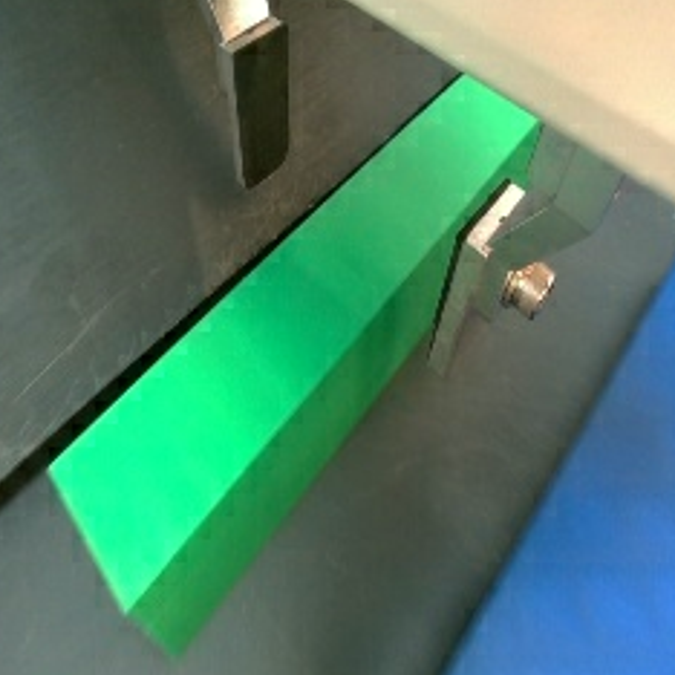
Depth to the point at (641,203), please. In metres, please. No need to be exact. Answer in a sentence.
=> Measured from the camera, the point at (641,203) is 0.21 m away.
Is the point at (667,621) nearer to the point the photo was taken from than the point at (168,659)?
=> Yes
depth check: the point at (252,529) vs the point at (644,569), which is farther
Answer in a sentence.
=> Of the two, the point at (252,529) and the point at (644,569), the farther is the point at (252,529).
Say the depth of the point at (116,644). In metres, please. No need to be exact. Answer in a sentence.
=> Judging by eye, the point at (116,644) is 0.12 m from the camera.
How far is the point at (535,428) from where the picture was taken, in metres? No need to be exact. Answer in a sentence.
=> The distance from the camera to the point at (535,428) is 0.16 m.
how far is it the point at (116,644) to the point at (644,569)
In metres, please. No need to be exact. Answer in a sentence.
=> The vector from the point at (116,644) to the point at (644,569) has a length of 0.13 m.
